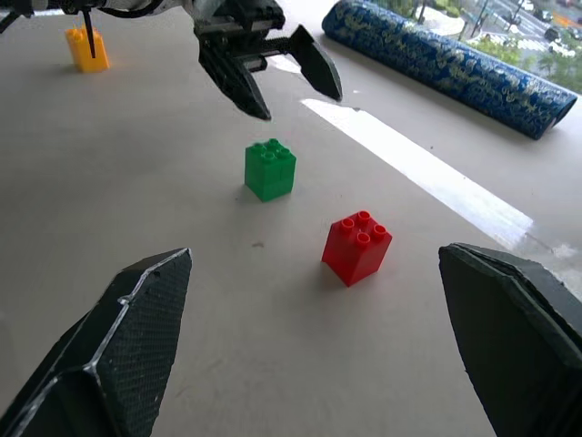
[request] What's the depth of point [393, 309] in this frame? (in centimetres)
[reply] Its depth is about 23.5 cm.
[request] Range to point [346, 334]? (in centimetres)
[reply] Roughly 21.9 cm.
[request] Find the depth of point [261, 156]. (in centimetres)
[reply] I'd say 27.1 cm.
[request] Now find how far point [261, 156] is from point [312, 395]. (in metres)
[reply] roughly 0.167 m
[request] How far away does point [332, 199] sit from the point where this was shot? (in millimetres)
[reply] Its depth is about 303 mm.
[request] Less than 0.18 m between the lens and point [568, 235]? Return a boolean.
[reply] False
